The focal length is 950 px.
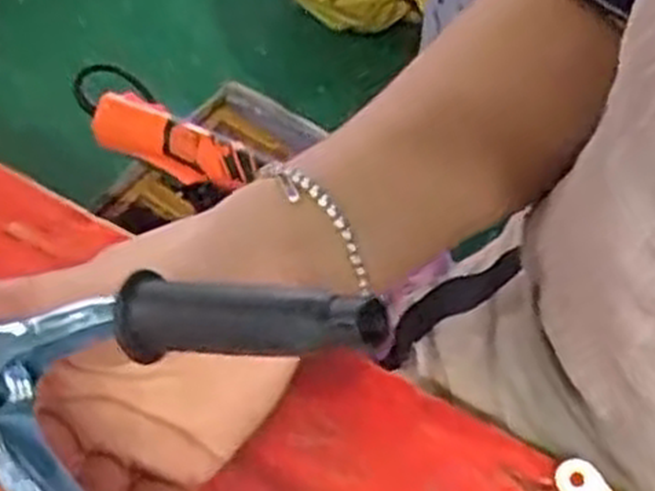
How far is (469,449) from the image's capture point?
1.267 feet

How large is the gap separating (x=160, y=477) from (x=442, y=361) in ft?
0.773

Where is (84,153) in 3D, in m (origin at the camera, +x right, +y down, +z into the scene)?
(-0.422, -0.160, 1.631)

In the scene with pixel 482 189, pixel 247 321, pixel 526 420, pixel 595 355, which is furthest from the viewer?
pixel 526 420

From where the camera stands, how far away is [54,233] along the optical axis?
442mm

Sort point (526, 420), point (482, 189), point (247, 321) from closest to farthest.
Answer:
1. point (247, 321)
2. point (482, 189)
3. point (526, 420)

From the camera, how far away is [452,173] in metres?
0.353

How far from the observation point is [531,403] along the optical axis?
42.3 centimetres

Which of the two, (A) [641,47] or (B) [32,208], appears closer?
(A) [641,47]

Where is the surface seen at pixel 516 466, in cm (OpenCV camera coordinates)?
(7.4, 8.7, 38.2)

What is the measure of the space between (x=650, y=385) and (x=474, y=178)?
12.4 centimetres

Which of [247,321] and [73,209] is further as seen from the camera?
[73,209]

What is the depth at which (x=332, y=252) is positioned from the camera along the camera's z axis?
32.7 cm

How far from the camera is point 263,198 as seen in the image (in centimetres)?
33.1

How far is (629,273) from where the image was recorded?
0.779 feet

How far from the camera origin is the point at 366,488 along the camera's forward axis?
375 millimetres

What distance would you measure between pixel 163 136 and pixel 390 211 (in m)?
0.473

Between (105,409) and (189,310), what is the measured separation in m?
0.098

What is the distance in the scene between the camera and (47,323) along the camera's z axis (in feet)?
0.758

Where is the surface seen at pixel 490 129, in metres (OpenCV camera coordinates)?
(0.060, -0.043, 0.363)

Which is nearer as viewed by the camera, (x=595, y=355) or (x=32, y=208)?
(x=595, y=355)

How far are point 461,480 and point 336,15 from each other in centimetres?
132.2

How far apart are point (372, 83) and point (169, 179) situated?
1.211m
